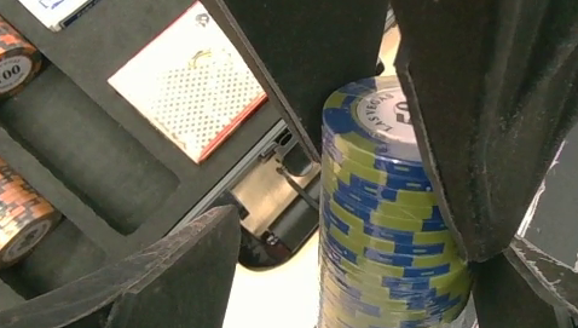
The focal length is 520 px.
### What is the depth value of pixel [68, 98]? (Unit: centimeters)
32.2cm

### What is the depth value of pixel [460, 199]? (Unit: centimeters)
8.0cm

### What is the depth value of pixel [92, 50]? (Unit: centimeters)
30.4cm

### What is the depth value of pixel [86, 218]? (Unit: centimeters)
29.2cm

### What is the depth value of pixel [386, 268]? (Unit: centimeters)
10.7cm

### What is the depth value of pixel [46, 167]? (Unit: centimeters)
29.9cm

